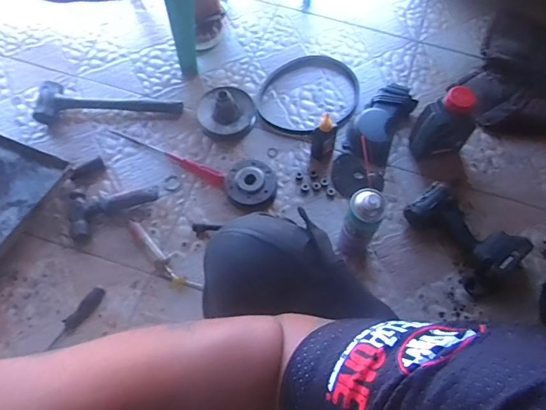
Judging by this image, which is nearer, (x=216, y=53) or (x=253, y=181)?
(x=253, y=181)

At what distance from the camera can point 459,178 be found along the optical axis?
3.180 feet

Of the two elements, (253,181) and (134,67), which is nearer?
(253,181)

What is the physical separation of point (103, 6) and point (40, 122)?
0.399m

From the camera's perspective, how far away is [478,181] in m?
0.963

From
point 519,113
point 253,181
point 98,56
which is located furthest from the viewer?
point 98,56

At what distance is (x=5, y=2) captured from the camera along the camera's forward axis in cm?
124.4

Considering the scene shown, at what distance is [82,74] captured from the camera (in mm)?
1125

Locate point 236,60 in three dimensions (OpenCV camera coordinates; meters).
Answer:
(-0.094, -0.381, 1.143)

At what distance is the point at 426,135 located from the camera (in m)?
0.919

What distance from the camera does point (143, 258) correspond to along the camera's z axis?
910mm

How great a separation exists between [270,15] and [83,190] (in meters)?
0.685

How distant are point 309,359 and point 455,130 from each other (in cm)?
76.4

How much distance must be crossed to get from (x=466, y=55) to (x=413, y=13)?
22.0cm

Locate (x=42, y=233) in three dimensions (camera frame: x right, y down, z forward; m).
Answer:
(-0.482, 0.059, 0.947)

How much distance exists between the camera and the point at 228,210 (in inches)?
37.24

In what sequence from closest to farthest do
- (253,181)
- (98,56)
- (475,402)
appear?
(475,402) < (253,181) < (98,56)

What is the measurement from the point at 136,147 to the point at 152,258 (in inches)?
11.19

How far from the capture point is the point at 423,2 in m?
1.227

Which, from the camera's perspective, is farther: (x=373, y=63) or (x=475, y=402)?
(x=373, y=63)

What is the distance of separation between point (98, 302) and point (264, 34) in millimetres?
792

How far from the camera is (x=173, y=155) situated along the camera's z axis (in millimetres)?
1006

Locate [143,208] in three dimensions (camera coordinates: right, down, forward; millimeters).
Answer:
(-278, 8, 953)
